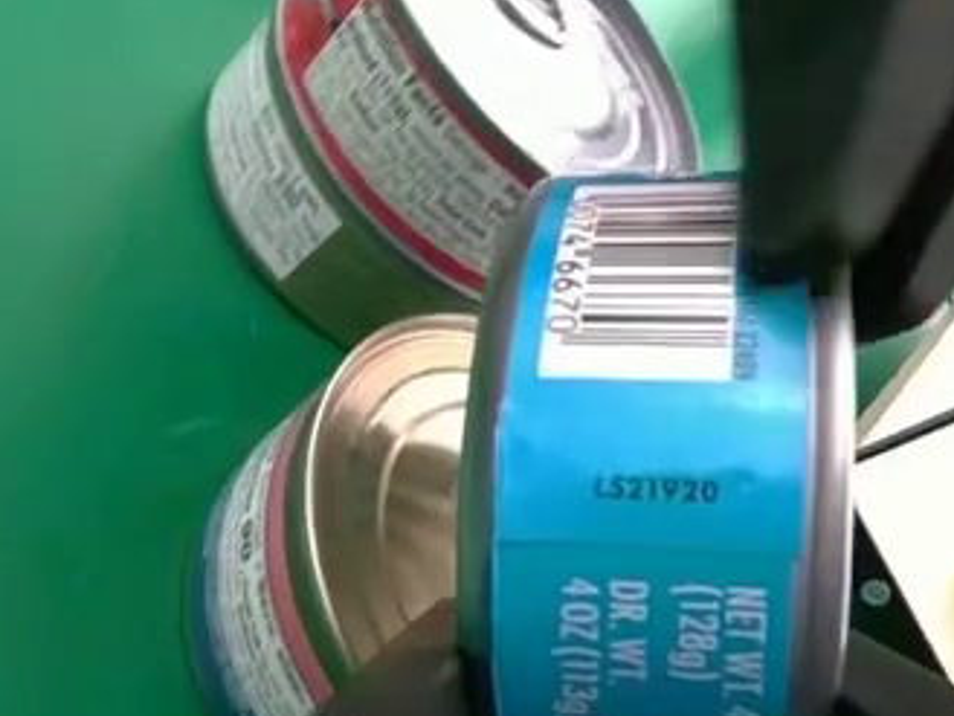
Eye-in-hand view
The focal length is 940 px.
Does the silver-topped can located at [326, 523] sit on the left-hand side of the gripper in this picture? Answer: yes
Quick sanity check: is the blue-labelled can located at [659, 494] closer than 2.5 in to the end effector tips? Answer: yes
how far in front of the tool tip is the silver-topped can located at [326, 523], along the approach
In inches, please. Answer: about 0.6 in
